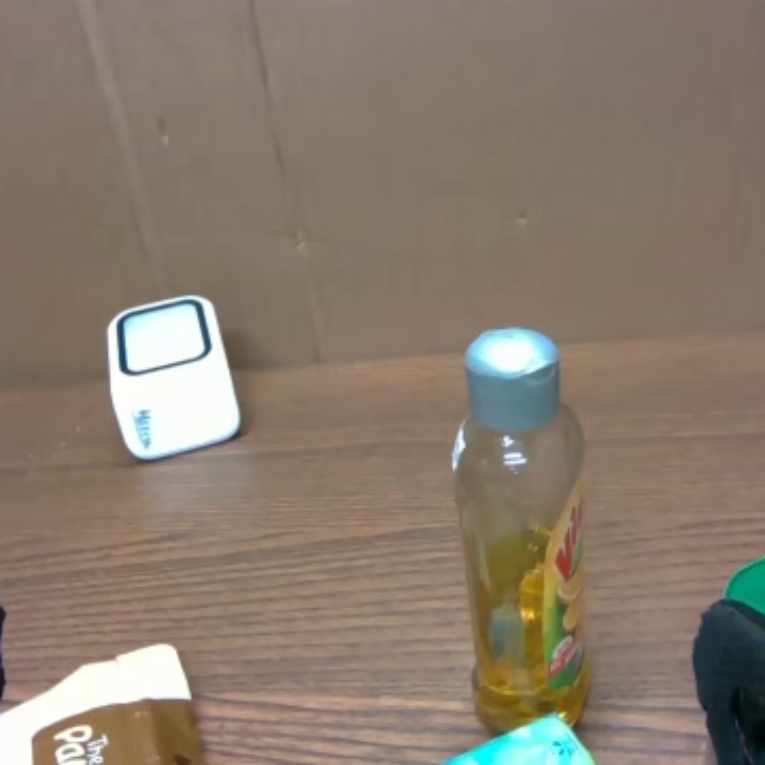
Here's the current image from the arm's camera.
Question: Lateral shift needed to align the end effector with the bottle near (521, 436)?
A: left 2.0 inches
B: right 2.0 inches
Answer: B: right 2.0 inches

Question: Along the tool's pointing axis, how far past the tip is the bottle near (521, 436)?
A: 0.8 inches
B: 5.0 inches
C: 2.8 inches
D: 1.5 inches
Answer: B: 5.0 inches

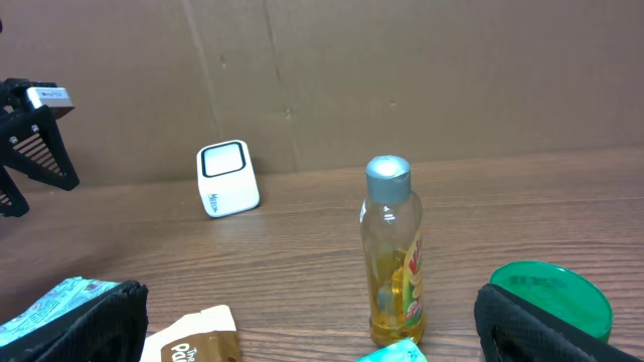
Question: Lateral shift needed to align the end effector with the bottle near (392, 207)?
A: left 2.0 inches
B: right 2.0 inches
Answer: B: right 2.0 inches

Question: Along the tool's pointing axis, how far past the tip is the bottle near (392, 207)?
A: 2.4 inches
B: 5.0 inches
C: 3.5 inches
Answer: B: 5.0 inches

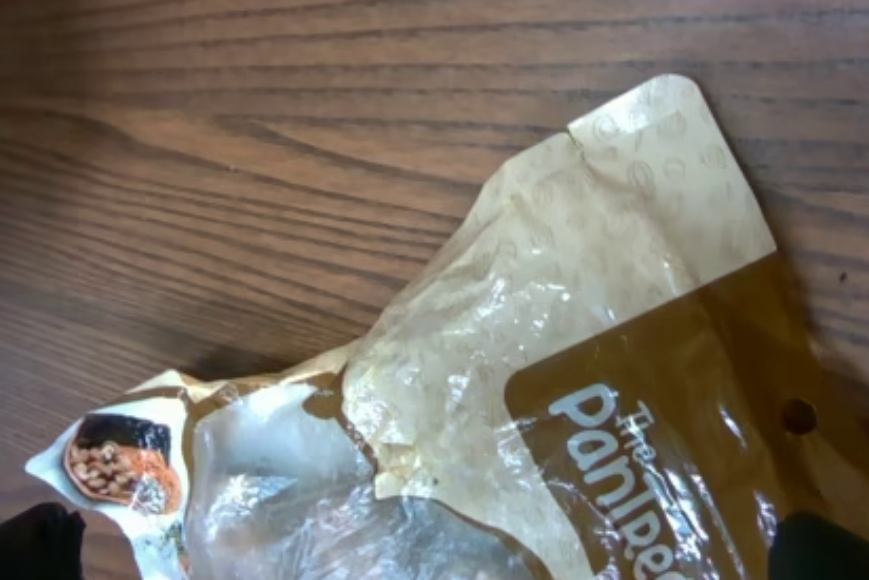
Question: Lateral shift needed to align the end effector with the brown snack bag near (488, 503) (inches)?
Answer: right 0.4 inches

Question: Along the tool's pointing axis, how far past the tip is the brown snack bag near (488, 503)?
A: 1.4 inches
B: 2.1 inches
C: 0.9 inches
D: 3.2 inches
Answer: B: 2.1 inches

